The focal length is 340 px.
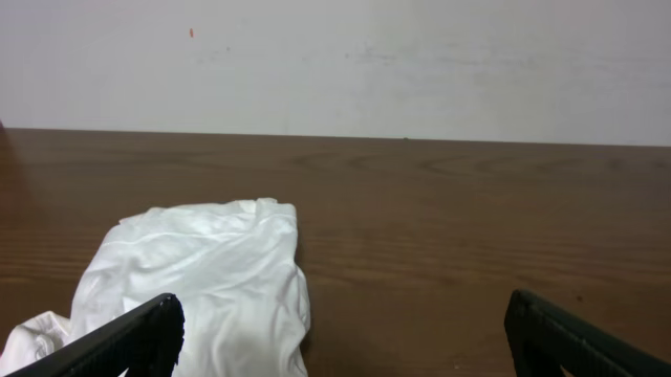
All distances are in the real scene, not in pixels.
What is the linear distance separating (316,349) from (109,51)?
1.838ft

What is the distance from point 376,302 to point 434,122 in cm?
40.7

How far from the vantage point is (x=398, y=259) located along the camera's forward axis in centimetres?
35.6

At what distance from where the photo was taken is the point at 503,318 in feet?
0.278

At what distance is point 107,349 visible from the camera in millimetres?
66

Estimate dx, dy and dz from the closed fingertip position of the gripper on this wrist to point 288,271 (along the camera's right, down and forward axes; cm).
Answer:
(-3.7, 3.1, 16.9)

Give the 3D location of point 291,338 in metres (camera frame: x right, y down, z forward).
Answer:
(-0.031, 0.101, 0.228)

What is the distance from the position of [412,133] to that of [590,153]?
1.076ft

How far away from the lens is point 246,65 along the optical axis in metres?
0.557

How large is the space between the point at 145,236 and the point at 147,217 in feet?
0.133

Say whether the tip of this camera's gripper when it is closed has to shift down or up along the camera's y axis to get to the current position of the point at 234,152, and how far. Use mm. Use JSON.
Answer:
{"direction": "up", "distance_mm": 93}

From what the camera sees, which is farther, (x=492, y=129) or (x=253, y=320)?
(x=492, y=129)

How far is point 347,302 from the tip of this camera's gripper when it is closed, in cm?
22.2

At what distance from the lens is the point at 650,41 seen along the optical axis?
55.6cm

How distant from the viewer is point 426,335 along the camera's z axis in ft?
0.919

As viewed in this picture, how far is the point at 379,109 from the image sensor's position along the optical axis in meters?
0.602

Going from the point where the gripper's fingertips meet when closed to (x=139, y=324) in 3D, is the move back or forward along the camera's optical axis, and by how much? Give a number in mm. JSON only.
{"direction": "back", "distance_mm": 20}

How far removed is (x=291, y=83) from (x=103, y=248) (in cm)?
38.6

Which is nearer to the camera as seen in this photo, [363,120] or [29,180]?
[29,180]

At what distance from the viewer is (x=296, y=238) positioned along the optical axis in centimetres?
30.4

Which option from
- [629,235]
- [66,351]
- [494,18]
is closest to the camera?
[66,351]

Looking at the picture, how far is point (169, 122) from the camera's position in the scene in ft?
1.974

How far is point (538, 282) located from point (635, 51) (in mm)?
494

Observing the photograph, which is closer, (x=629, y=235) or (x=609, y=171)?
(x=629, y=235)

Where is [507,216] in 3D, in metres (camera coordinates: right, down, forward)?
(0.217, 0.035, 0.434)

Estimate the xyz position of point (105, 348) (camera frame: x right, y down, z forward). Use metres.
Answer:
(-0.045, 0.031, 0.065)

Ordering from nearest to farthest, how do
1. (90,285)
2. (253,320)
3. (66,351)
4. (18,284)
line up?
1. (66,351)
2. (253,320)
3. (90,285)
4. (18,284)
